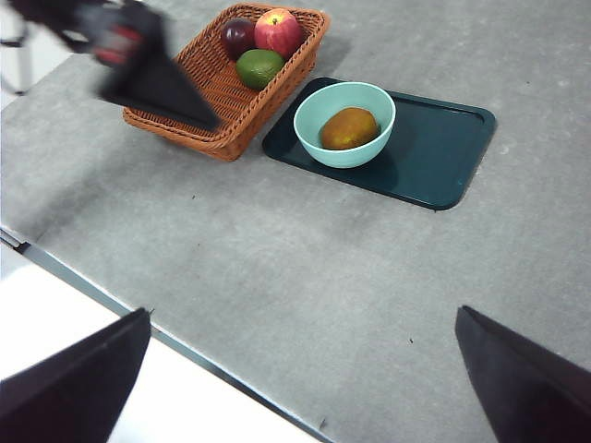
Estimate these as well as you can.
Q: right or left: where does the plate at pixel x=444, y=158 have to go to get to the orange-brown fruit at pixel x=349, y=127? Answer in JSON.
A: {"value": "left"}
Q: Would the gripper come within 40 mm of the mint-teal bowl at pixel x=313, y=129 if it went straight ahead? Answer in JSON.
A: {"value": true}
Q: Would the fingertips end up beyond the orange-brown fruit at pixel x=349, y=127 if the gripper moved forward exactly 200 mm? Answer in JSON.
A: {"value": false}
